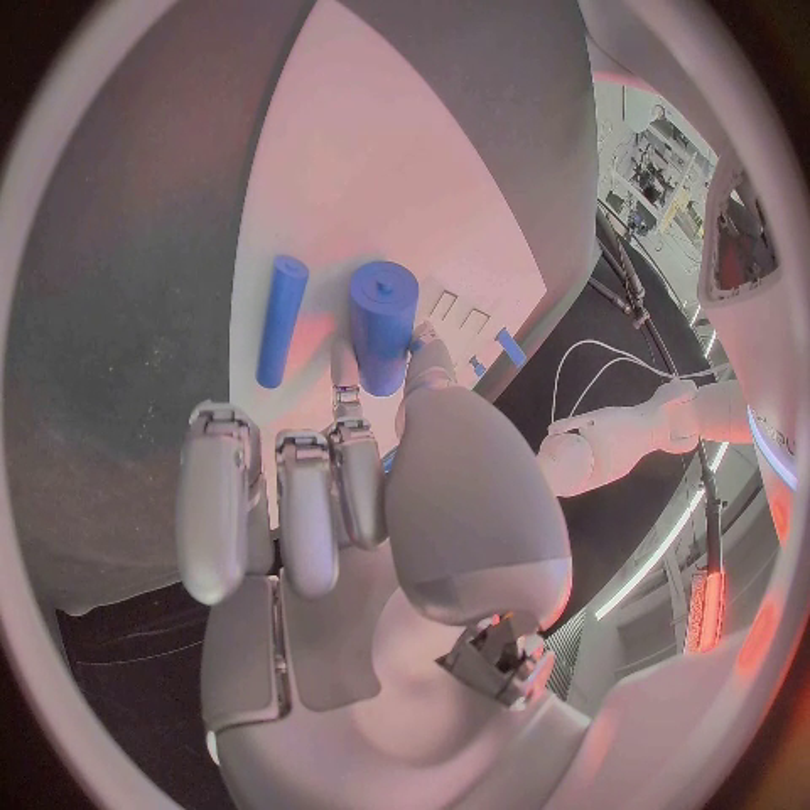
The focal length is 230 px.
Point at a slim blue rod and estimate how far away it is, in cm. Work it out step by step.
Position in the image: (280, 318)
Edges: (267, 387), (293, 258)
Span in the image = √((293 − 267)² + (387 − 258)²) = 132 px
Physical span ≈ 5.0 cm
Distance from the camera = focal length × physical span ÷ span in the image = 230 × 5.0 ÷ 132 = 8.7 cm
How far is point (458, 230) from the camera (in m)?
0.124
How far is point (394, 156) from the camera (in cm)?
7.4
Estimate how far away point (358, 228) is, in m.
0.090
